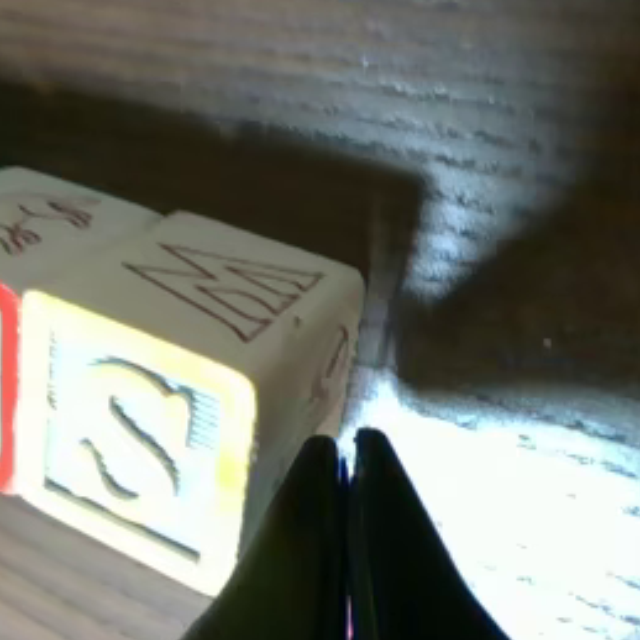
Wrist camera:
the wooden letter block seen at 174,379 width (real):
35 millimeters
